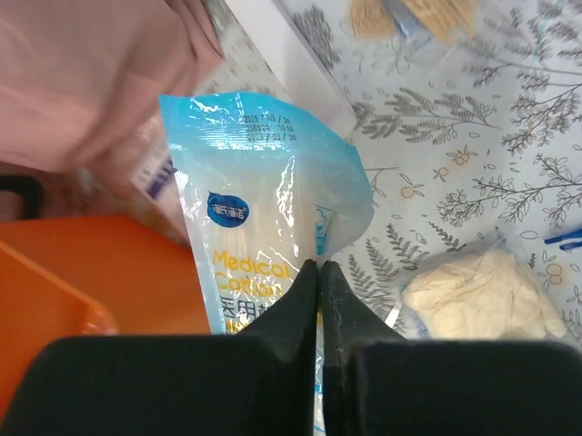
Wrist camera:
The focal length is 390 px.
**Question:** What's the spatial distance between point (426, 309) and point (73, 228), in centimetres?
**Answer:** Approximately 26.7 centimetres.

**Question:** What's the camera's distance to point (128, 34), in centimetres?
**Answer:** Close to 24.8 centimetres.

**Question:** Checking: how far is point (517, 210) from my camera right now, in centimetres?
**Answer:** About 24.2 centimetres.

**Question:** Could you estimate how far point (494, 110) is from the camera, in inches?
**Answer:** Depth: 9.6 inches.

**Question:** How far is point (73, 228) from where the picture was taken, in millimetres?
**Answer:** About 309 millimetres.

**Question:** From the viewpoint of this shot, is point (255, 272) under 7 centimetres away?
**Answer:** no

